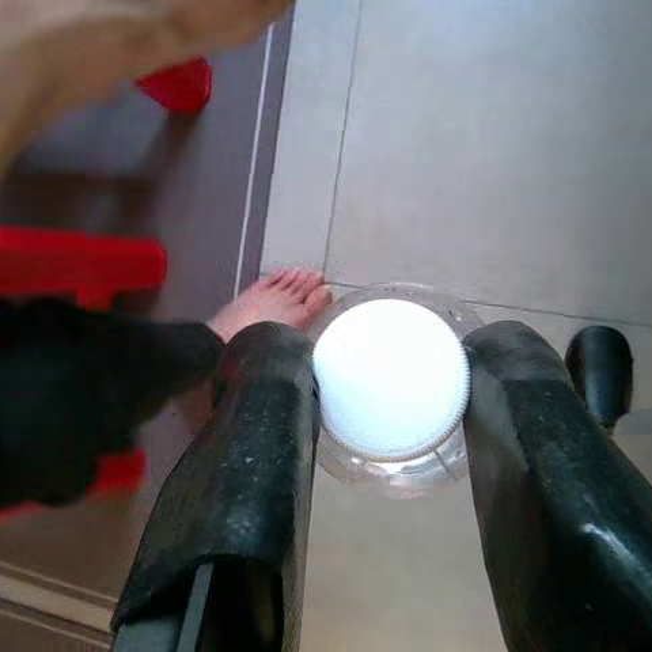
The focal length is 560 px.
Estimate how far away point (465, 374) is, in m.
0.088
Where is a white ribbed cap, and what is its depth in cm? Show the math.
Position in the image: (390, 363)
Endpoints: (380, 301), (406, 458)
Size in pixels = sqrt((406 - 380)**2 + (458 - 301)**2) = 159 px
Real size ~ 2.7 cm
Distance = focal length * real size / size in pixels = 560 * 2.7 / 159 = 9.5 cm
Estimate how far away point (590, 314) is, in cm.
62.9
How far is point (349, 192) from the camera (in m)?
0.694
